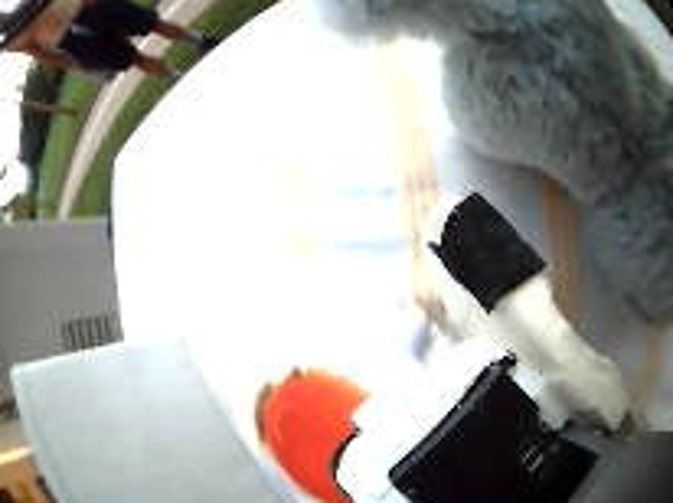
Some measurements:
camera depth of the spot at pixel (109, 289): 95.9 cm.
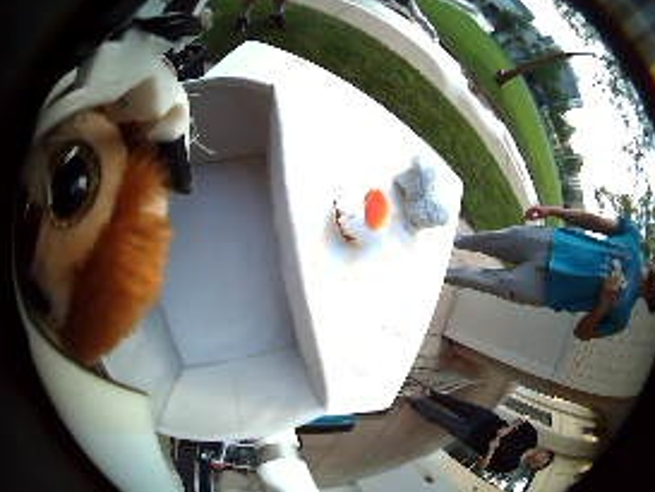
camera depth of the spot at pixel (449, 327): 144.8 cm.
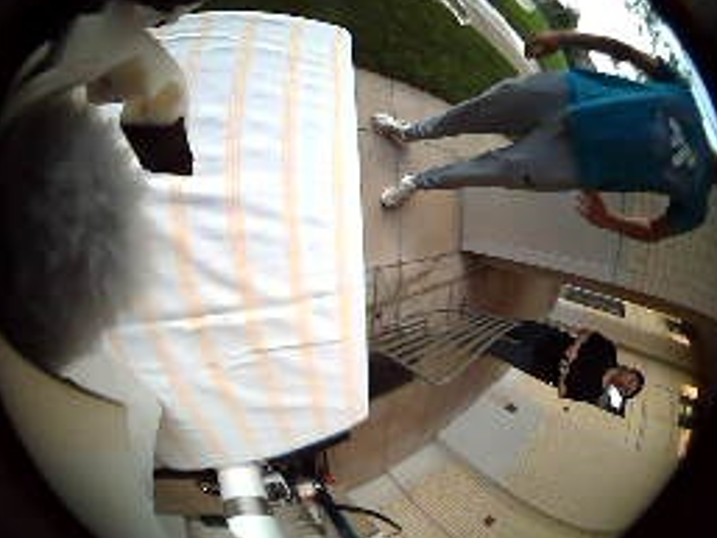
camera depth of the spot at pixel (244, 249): 21.5 cm.
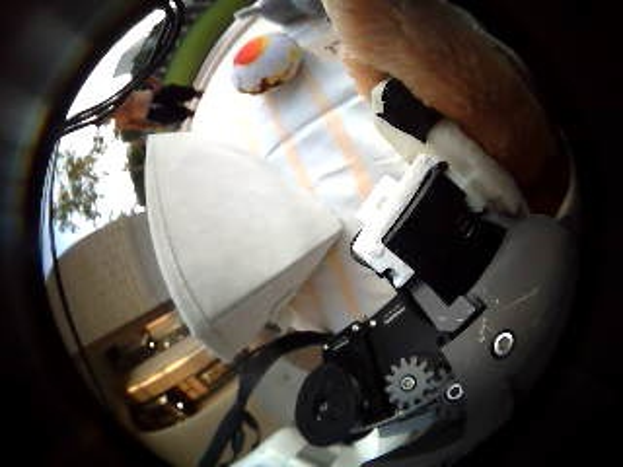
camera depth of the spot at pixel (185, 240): 6.8 cm.
